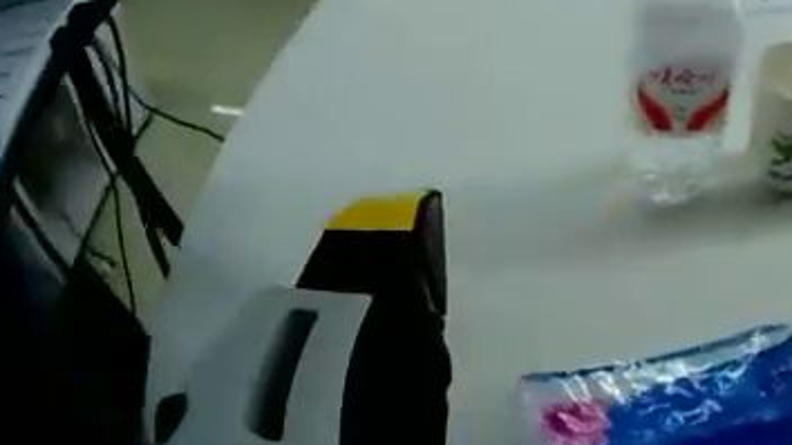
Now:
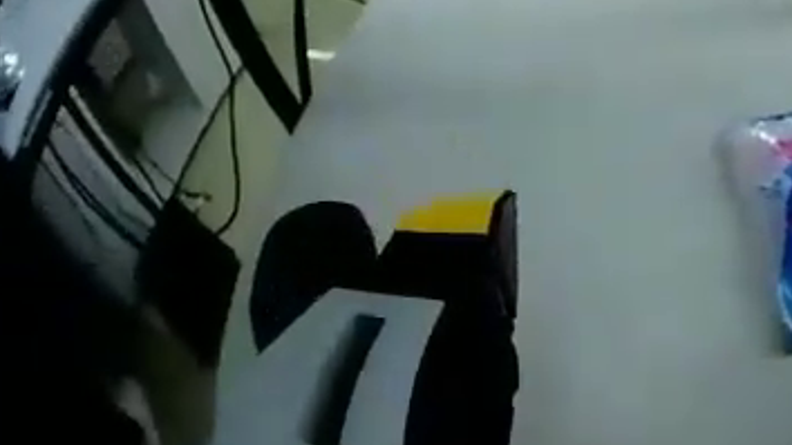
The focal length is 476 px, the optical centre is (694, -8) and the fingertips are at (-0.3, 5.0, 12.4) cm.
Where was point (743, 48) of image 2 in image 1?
[555, 279]
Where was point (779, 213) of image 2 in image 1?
out of view
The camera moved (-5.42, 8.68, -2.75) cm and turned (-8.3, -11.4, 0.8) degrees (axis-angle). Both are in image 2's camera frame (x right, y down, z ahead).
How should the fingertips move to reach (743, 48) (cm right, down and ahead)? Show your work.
In image 1: (555, 279)
Lens distortion: too large to triangulate
Estimated depth ≈ 26.2 cm
Right of the camera = (x - centre x) · depth / focal length = (743 - 694) · 26.2 / 476 = 2.7 cm
Down from the camera = (y - centre y) · depth / focal length = (48 - (-8)) · 26.2 / 476 = 3.1 cm
Offset = (right, down, depth) - fingertips = (2.7, 3.1, 26.2) - (-0.3, 5.0, 12.4) = (3.0, -1.9, 13.8) cm
If I closed now, would that point be between the fingertips? no
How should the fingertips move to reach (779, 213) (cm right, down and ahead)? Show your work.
In image 1: out of view, so can't triangulate
Estimated depth ≈ 14.6 cm
Right of the camera ≈ 2.9 cm
Down from the camera ≈ 7.4 cm
Offset = (right, down, depth) - fingertips = (2.9, 7.4, 14.6) - (-0.3, 5.0, 12.4) = (3.2, 2.4, 2.2) cm
If I closed now, would that point be between the fingertips? no
